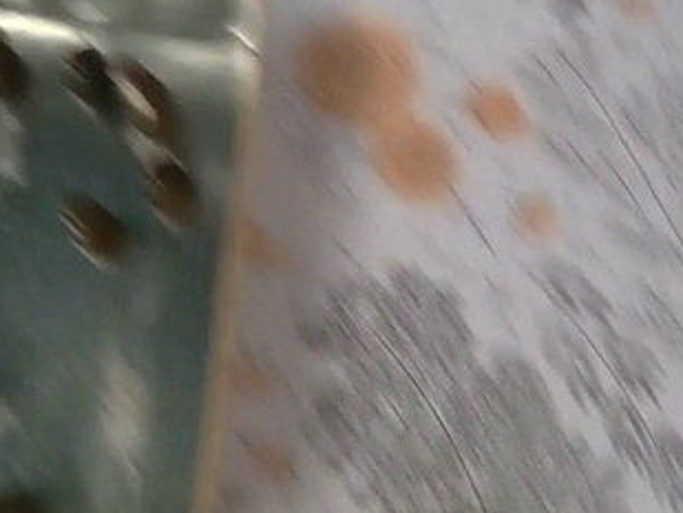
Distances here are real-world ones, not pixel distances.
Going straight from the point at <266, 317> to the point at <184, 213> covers 4.5 centimeters.
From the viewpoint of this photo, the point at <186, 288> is 33.7 centimeters away.
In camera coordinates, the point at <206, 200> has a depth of 34.5 centimeters.
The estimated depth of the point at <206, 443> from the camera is 30.8 centimeters.
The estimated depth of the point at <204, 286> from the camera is 33.8 centimeters.
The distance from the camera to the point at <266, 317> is 33.8 centimeters.
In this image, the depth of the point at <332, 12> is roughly 37.0 centimeters.
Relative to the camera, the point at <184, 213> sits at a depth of 34.3 centimeters.
